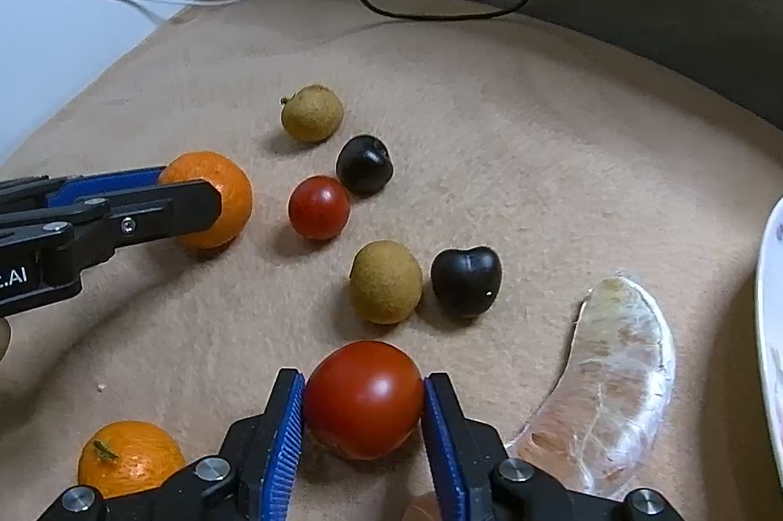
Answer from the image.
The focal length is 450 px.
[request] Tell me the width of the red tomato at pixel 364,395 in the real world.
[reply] approx. 2.9 cm
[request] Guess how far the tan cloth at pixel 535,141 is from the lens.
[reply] approx. 18.8 cm
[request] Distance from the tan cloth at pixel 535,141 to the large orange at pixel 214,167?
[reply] approx. 14.1 cm
